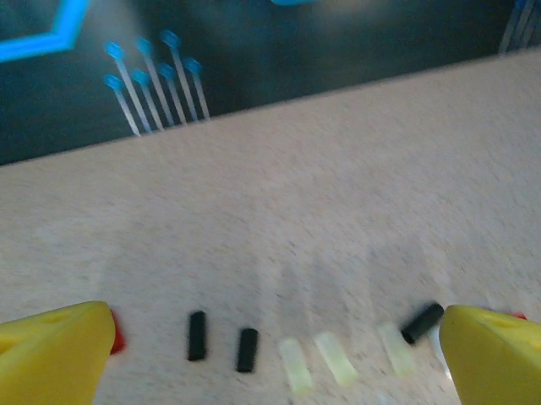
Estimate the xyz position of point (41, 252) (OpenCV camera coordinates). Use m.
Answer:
(-0.253, 0.056, 0.360)

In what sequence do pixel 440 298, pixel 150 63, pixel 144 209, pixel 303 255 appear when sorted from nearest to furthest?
pixel 440 298 → pixel 303 255 → pixel 144 209 → pixel 150 63

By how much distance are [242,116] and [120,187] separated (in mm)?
207

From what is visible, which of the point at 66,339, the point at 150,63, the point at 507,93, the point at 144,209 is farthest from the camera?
the point at 507,93

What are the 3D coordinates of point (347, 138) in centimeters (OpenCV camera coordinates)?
(10.3, -8.5, 43.9)

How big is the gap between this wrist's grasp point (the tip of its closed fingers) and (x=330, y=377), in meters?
0.184

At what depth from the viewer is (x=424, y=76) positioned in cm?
53.1

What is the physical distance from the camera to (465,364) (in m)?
0.082

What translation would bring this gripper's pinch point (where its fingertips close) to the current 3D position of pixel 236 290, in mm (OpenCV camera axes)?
(-33, 47, 210)

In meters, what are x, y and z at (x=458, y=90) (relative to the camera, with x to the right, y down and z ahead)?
(0.283, -0.168, 0.491)

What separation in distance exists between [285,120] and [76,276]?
33.3cm

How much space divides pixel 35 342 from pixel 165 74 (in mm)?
450

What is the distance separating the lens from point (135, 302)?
30.5 centimetres

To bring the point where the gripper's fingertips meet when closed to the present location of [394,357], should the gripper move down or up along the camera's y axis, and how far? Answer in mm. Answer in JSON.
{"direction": "down", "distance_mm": 84}

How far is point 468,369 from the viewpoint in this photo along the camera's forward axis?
8.0 cm

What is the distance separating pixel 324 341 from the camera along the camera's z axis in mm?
262

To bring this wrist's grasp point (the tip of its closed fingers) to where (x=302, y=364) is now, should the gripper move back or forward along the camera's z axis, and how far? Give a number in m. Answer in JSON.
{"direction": "forward", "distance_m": 0.159}

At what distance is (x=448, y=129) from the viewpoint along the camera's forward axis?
1.412 ft

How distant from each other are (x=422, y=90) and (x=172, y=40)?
0.372m

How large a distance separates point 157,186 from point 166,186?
0.013 metres

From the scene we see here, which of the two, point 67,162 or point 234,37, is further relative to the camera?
point 67,162

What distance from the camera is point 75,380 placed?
78 mm

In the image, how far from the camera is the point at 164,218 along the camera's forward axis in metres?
0.376

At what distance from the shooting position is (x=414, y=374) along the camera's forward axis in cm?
23.9

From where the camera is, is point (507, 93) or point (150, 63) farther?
point (507, 93)

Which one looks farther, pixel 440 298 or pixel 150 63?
pixel 150 63

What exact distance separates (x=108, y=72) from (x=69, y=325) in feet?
1.468
